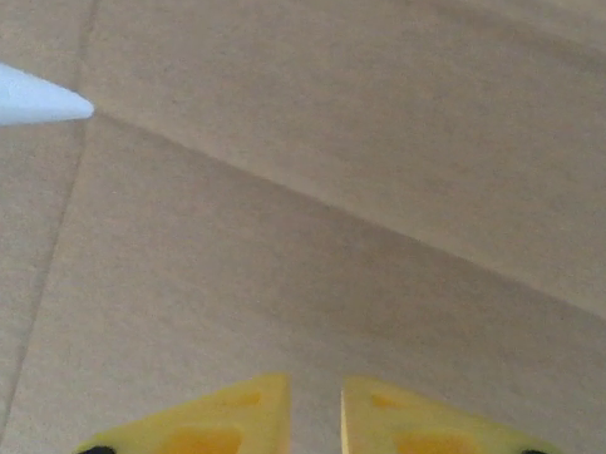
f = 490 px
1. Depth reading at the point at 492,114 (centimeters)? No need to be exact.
10
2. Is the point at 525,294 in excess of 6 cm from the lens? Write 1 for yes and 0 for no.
1
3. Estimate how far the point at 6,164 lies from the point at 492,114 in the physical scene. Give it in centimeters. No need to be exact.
11
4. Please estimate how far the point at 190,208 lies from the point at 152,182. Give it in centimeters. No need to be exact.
1
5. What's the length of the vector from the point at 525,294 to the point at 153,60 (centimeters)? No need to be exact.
9
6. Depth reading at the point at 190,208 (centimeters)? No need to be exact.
11
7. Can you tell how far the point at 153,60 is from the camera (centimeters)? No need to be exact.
11
